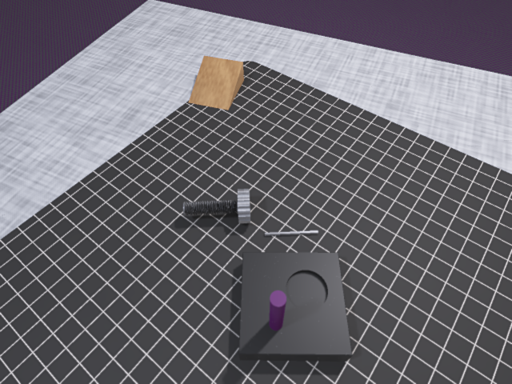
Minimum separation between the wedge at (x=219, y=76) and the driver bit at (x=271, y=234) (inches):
6.4
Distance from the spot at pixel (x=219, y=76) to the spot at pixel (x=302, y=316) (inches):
11.0
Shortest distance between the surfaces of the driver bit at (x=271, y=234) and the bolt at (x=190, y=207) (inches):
0.6
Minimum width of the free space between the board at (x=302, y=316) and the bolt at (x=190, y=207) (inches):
1.2
